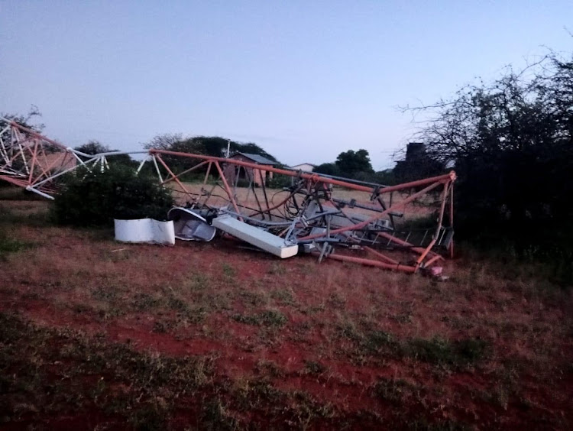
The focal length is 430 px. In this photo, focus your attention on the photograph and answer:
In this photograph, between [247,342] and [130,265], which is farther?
[130,265]

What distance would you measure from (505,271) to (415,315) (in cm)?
304

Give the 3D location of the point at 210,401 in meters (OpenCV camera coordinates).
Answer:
(-0.52, 1.27, 2.93)

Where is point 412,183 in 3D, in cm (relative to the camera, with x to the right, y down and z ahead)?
(213, -54, 728)

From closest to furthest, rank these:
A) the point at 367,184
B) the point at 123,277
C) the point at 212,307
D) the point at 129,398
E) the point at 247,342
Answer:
the point at 129,398
the point at 247,342
the point at 212,307
the point at 123,277
the point at 367,184

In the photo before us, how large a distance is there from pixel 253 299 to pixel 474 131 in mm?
6708

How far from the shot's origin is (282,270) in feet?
22.4

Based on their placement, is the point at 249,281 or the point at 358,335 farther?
the point at 249,281

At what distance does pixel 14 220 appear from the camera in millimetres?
9938

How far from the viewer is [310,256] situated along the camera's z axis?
26.2ft

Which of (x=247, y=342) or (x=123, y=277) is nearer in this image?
(x=247, y=342)

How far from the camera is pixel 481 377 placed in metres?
3.54

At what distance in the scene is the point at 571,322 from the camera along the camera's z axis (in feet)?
16.0

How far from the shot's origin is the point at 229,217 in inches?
343

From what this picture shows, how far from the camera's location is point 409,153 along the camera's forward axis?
10.5 metres

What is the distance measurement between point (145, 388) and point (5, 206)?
1201 cm

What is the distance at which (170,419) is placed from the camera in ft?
8.96

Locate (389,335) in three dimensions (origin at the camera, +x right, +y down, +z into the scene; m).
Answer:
(1.01, 1.18, 4.24)

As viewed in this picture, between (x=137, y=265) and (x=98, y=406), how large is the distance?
3884 millimetres

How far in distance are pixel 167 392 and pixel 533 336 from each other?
3.65m

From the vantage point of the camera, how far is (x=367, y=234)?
29.2ft

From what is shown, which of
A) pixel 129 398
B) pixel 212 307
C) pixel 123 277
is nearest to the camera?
pixel 129 398

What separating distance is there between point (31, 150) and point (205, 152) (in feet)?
95.9
